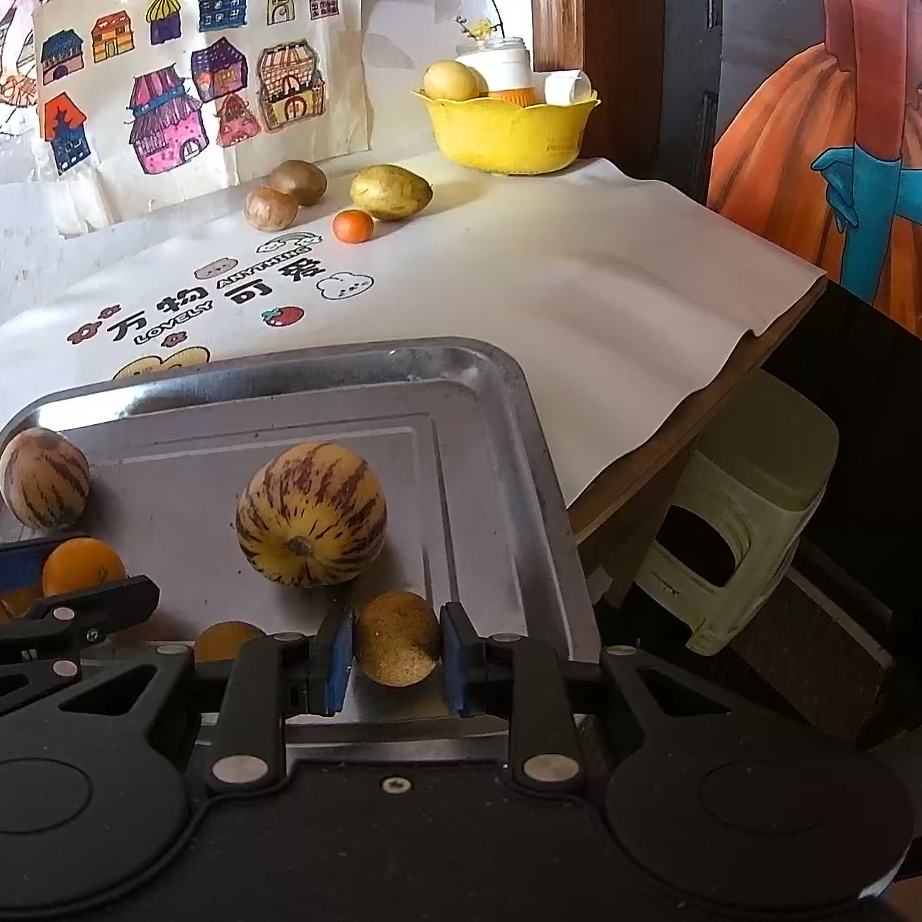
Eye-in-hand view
<question>Is the yellow fruit near (313, 510)'s width under 0.13 meters?</question>
<answer>Yes.</answer>
<question>What's the camera depth reading for the yellow fruit near (313, 510)?</question>
<answer>About 0.167 meters.</answer>
<question>Need the closer of the golden fruit near (396, 625) and the yellow bowl to the camera.</question>
<answer>The golden fruit.</answer>
